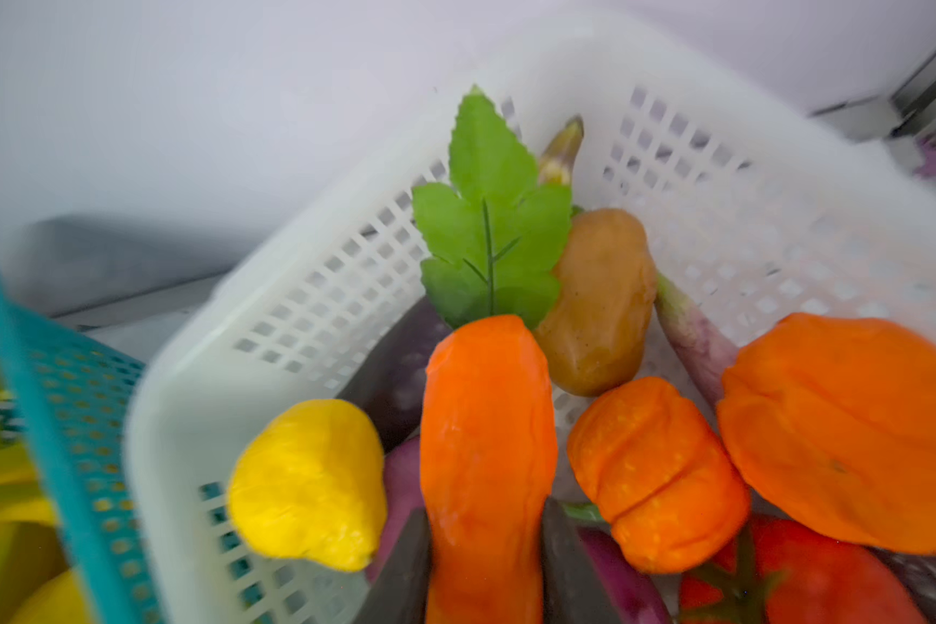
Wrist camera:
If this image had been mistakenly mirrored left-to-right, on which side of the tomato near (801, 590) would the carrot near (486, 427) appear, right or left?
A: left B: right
B: right

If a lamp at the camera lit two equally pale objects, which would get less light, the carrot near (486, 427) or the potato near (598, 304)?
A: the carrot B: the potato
B: the potato

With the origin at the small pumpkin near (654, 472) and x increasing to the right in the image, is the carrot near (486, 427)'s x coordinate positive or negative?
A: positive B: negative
B: negative

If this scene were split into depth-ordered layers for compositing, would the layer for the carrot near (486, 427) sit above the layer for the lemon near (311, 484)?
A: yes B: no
A: yes

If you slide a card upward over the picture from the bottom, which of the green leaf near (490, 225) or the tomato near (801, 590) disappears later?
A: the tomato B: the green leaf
B: the green leaf

